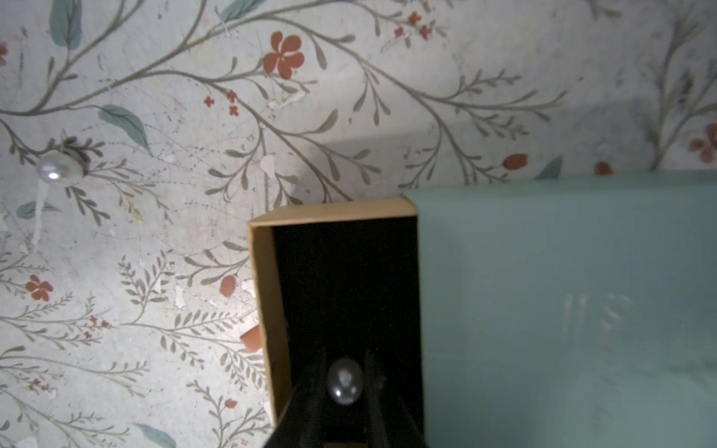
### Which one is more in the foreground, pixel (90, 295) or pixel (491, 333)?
Pixel (491, 333)

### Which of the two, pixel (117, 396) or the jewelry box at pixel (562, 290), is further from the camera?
Pixel (117, 396)

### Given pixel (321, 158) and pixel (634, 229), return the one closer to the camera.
Pixel (634, 229)

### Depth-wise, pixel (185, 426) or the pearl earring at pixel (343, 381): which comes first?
The pearl earring at pixel (343, 381)

